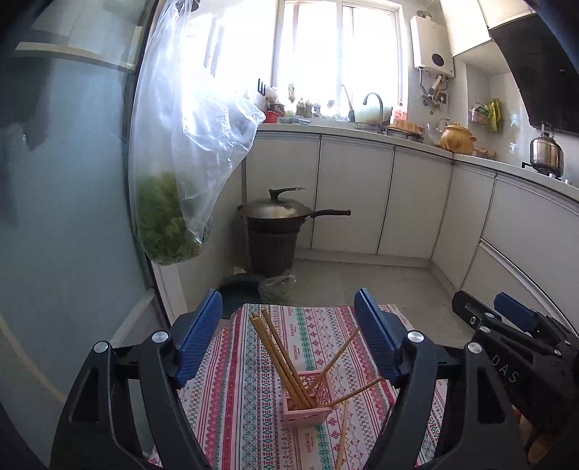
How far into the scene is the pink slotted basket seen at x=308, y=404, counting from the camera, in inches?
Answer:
11 inches
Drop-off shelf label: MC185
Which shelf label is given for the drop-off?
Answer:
The drop-off shelf label is MC185.
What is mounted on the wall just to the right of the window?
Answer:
A white water heater
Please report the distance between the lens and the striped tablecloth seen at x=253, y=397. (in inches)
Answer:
13 inches
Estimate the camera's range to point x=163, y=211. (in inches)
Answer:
8 inches
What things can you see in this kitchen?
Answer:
There are cabinets, a window, a faucet, a lidded pan, a hanging plastic bag, a striped cloth and a pink basket holding sticks.
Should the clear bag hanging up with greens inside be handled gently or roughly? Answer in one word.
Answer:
Gently
